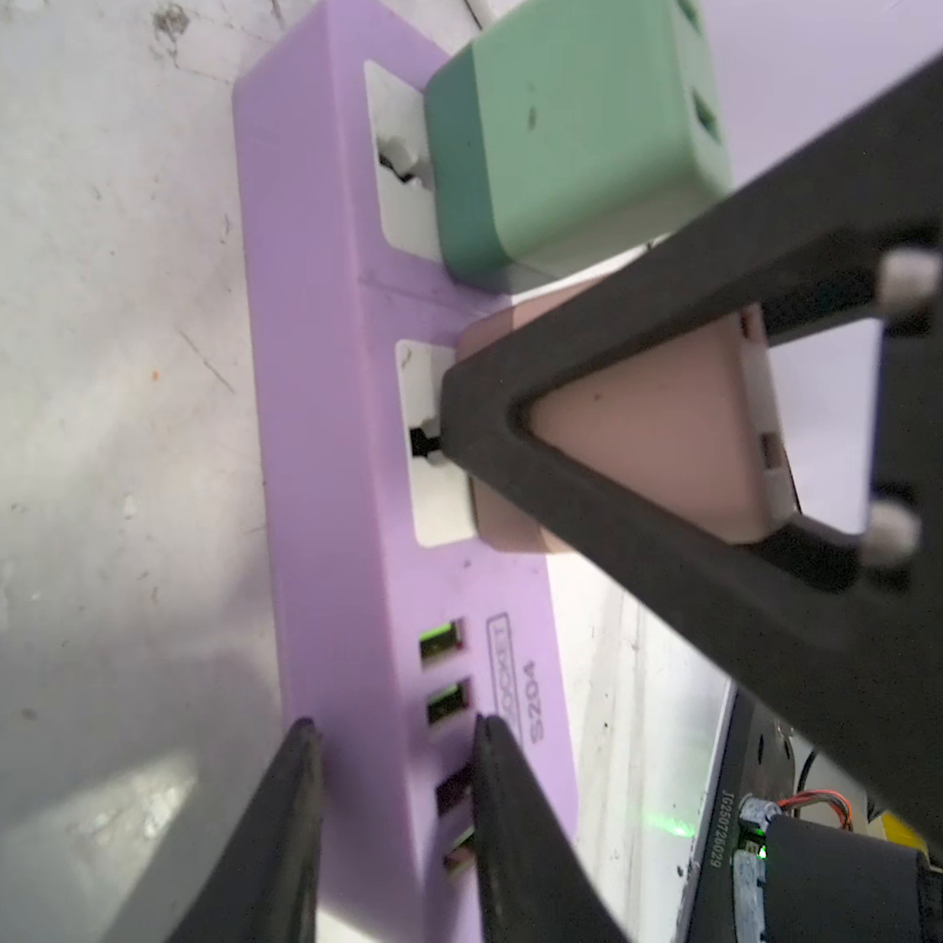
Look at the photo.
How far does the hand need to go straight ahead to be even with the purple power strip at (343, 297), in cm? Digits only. 3.4
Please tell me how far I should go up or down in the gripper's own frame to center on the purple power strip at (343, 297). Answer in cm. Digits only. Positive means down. -6.3
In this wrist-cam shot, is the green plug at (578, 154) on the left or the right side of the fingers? right
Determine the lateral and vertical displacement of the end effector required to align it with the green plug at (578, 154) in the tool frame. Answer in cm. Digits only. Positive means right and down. (3.0, -8.4)
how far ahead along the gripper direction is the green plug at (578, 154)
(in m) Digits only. 0.040
